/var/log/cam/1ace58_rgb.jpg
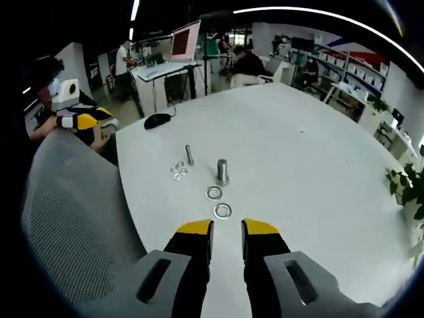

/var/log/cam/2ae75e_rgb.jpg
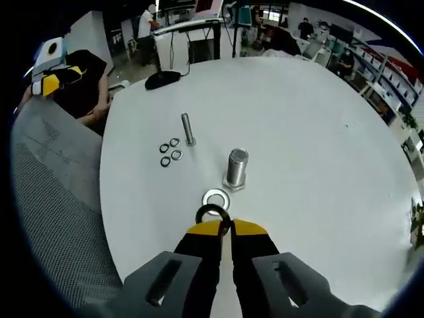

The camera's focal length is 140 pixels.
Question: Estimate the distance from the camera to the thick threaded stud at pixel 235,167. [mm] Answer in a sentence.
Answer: The thick threaded stud at pixel 235,167 is at a depth of 142 millimetres.

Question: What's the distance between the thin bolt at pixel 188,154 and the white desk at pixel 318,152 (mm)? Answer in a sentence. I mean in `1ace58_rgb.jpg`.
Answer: A straight line from the thin bolt at pixel 188,154 to the white desk at pixel 318,152 would be 407 millimetres long.

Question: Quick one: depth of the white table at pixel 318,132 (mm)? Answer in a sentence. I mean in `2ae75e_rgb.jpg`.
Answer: The camera is separated from the white table at pixel 318,132 by 253 millimetres.

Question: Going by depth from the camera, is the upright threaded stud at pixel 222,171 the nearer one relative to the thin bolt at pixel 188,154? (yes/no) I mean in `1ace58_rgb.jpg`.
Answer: yes

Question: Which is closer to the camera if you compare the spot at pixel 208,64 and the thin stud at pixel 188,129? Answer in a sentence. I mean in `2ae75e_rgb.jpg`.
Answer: Depth-wise, of the spot at pixel 208,64 and the thin stud at pixel 188,129, the nearer is the thin stud at pixel 188,129.

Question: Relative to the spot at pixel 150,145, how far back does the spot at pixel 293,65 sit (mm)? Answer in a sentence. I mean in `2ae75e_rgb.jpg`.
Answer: The front-to-back separation from the spot at pixel 150,145 back to the spot at pixel 293,65 is 286 millimetres.

